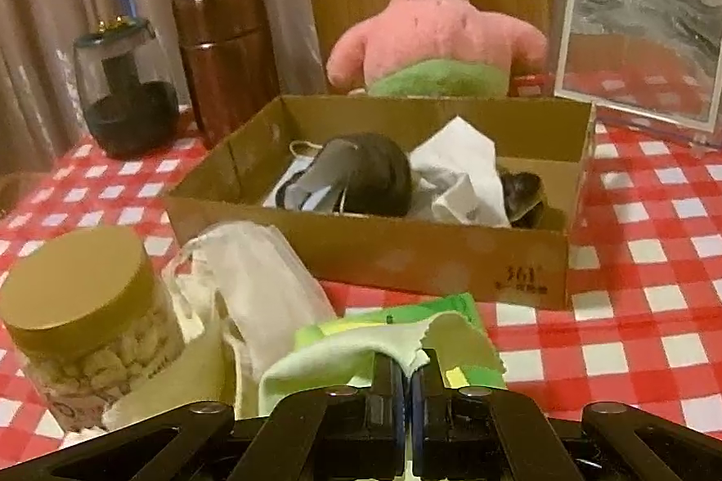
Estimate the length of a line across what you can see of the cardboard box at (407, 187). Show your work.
True size ≈ 34.2 cm
Edges: (199, 164), (578, 206)
Apparent size = √((578 − 199)² + (206 − 164)²) = 381 px
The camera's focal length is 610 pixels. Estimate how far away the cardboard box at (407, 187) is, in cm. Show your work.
Distance from the camera = focal length × true size / apparent size = 610 × 34.2 / 381 = 54.8 cm
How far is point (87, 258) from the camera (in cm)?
30.3
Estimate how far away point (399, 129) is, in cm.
62.1
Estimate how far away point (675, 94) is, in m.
0.56
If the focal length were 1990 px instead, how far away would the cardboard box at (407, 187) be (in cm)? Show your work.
Distance from the camera = focal length × true size / apparent size = 1990 × 34.2 / 381 = 178.6 cm
